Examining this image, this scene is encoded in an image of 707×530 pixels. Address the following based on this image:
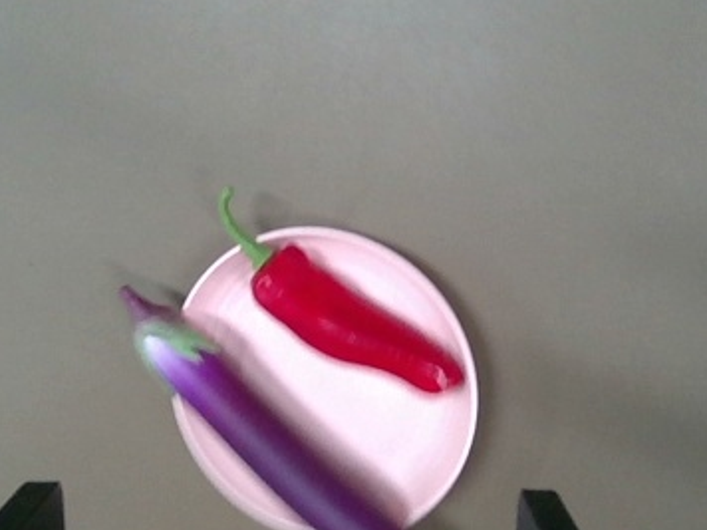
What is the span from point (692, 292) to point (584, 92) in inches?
4.92

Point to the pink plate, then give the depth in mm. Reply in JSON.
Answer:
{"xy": [394, 423], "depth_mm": 481}

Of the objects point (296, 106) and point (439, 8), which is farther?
point (296, 106)

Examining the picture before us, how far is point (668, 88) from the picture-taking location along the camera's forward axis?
1.347 ft

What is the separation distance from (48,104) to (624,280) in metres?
0.39

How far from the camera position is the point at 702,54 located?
0.40m

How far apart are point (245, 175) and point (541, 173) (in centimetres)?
18.3

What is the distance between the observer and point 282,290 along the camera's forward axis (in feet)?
1.46

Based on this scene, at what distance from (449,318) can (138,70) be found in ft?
0.84

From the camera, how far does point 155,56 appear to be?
0.49m

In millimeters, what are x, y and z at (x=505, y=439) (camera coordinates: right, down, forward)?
(92, 105, 470)

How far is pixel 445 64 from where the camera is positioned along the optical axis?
0.44 metres

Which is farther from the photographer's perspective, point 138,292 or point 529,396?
point 138,292

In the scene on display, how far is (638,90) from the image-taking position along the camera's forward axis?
0.41 meters

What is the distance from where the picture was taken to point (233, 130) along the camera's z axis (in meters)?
0.49

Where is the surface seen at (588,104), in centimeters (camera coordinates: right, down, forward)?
(12.9, -8.9, 42.3)

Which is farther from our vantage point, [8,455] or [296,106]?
[8,455]

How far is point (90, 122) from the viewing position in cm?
51.3
